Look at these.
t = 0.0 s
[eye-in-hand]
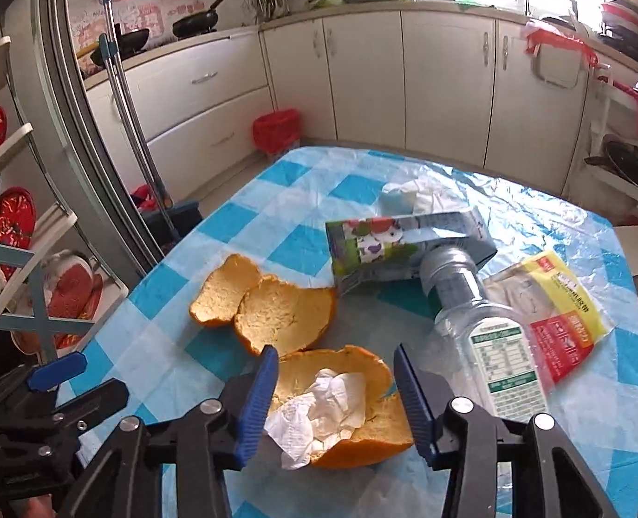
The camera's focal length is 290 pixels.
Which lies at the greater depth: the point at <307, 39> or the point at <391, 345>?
The point at <307, 39>
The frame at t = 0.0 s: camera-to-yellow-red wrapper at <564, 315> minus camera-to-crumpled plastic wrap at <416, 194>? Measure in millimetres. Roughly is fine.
About -126 mm
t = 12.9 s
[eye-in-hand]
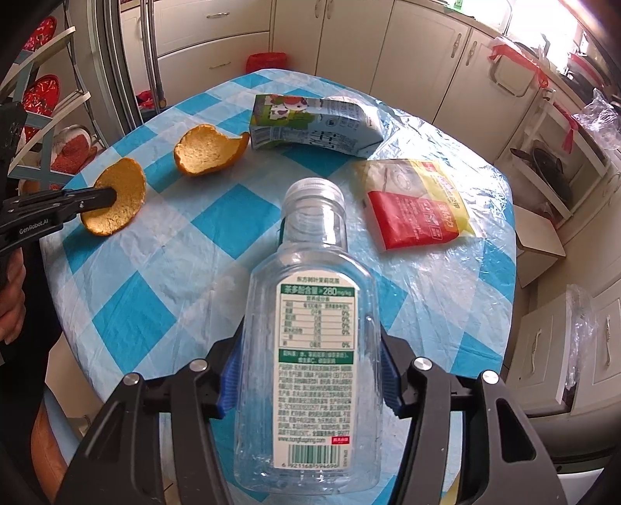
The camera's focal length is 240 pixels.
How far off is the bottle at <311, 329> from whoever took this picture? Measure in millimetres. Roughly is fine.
About 82 mm
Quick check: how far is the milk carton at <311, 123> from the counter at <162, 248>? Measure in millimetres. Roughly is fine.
About 161 mm
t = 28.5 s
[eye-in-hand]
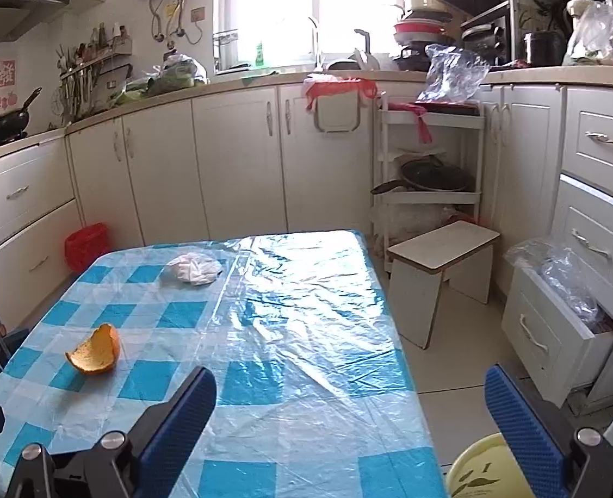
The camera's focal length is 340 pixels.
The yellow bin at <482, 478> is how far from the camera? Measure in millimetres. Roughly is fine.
About 372 mm
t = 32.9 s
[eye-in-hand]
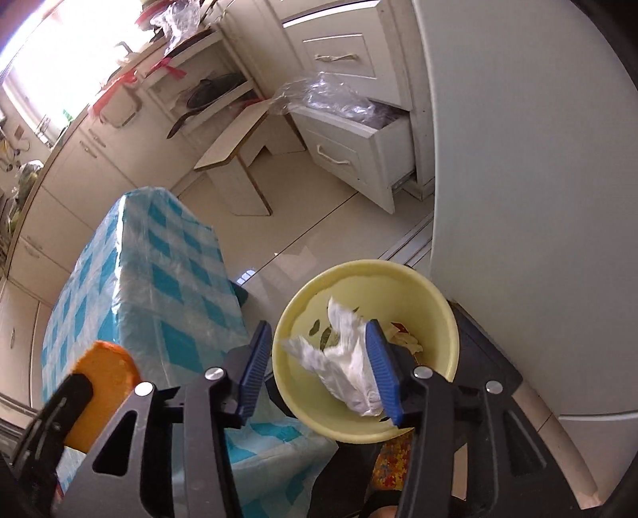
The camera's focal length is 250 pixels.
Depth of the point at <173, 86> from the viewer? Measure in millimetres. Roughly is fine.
About 674 mm
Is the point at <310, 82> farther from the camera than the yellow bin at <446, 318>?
Yes
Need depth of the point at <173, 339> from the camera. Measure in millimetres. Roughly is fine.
About 218 mm
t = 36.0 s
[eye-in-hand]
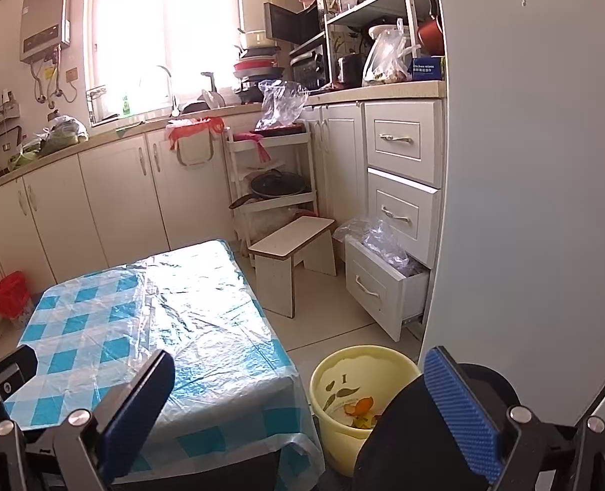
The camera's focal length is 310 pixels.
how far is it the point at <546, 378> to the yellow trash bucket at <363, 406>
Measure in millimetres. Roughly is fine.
About 428 mm
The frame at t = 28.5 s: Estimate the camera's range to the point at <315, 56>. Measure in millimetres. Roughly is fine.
About 1564 mm
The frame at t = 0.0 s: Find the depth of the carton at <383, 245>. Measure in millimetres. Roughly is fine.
About 179 mm
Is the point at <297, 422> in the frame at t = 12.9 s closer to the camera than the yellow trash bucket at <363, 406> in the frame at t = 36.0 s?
Yes
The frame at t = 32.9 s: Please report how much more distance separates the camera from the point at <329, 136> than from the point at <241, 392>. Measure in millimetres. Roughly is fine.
About 410 mm
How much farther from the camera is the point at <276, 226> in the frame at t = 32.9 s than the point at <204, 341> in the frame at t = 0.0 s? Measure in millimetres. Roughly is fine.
547 mm
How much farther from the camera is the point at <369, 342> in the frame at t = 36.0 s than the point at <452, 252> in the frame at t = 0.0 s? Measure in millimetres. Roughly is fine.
789 mm
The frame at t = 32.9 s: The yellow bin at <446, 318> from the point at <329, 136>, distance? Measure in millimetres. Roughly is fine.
About 435 mm
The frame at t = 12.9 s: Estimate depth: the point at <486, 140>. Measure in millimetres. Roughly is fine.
About 775 mm
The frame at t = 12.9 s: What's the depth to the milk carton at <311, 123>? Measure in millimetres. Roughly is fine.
About 187 mm
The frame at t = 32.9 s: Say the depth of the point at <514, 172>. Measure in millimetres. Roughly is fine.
About 136 mm
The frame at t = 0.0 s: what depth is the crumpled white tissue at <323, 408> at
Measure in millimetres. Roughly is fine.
About 135 mm
